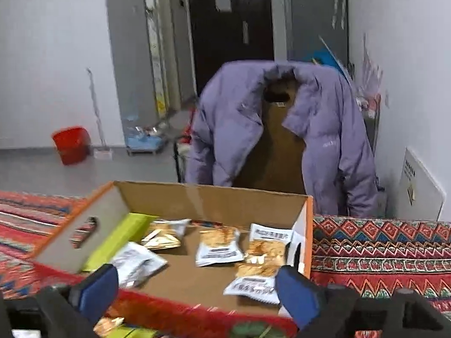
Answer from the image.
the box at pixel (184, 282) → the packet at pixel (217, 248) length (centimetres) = 7.1
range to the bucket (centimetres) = 277.6
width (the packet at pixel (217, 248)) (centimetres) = 5.6
